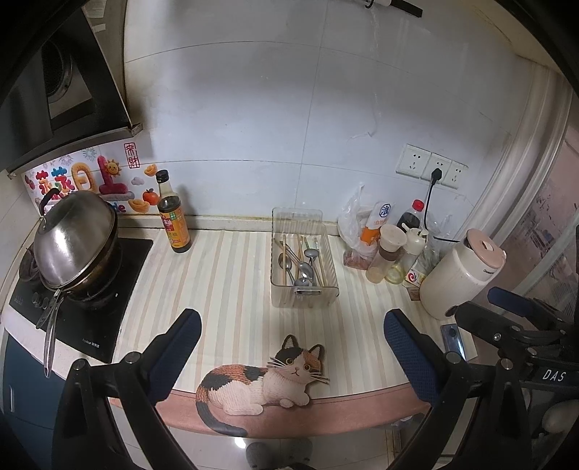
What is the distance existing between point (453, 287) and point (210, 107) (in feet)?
2.392

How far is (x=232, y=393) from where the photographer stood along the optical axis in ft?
1.204

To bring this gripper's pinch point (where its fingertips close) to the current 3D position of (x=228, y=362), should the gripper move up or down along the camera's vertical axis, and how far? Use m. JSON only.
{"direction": "down", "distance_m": 0.212}

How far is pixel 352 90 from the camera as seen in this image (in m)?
0.392

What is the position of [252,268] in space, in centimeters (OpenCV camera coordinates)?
(-10.5, 6.1, 58.7)

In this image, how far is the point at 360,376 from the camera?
0.418 meters

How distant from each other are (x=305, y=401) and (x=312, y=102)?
63.6 cm

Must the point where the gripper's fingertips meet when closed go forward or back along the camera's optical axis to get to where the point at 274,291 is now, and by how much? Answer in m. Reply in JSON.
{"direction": "forward", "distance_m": 0.322}

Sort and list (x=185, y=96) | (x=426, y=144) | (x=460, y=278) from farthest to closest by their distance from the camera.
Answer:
(x=426, y=144) > (x=460, y=278) > (x=185, y=96)

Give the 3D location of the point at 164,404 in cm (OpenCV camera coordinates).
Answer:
(-26.2, 32.9, 31.6)

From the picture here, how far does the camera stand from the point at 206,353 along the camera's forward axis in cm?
41.8

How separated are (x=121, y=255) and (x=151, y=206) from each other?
0.629 ft

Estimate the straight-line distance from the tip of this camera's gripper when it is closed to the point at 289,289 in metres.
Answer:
0.318

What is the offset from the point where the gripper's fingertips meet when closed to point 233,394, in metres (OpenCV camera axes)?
(-0.117, 0.266, 0.236)

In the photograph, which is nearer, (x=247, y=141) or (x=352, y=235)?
(x=247, y=141)

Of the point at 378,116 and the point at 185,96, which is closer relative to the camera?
the point at 185,96

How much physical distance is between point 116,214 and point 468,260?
2.921 feet

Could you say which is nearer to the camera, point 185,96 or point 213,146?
point 185,96

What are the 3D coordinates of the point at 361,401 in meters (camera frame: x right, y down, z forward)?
(0.152, 0.335, 0.378)

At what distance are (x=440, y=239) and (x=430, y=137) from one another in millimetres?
352

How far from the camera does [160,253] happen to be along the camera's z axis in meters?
0.577

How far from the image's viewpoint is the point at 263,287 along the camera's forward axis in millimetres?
553

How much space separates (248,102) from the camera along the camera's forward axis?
1.341 feet

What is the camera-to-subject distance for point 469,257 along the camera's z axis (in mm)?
397

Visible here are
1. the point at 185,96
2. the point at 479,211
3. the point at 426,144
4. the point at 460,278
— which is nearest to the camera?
the point at 185,96

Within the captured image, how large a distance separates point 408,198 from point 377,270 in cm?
25.8

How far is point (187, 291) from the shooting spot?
0.511 m
